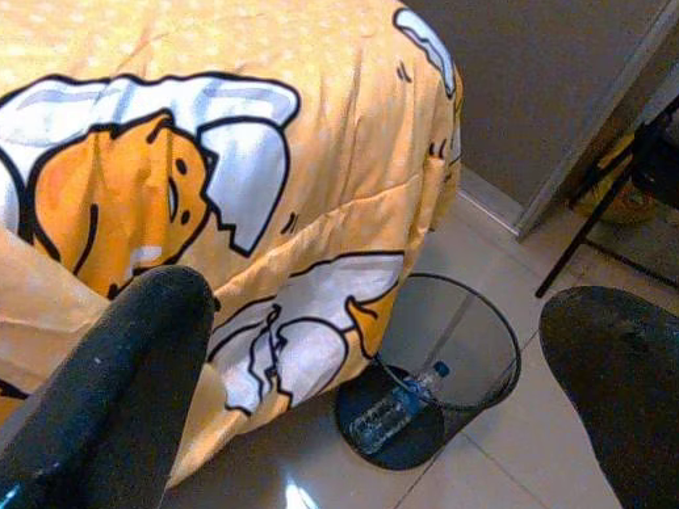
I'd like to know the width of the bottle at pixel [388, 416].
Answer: 5.5 cm.
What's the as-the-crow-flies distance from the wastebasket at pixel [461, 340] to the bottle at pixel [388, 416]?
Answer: 17.7 cm.
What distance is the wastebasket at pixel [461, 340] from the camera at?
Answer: 89.4 cm.
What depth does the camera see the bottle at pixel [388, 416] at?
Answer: 88.5 cm.
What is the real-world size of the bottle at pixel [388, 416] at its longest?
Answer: 20.6 cm.
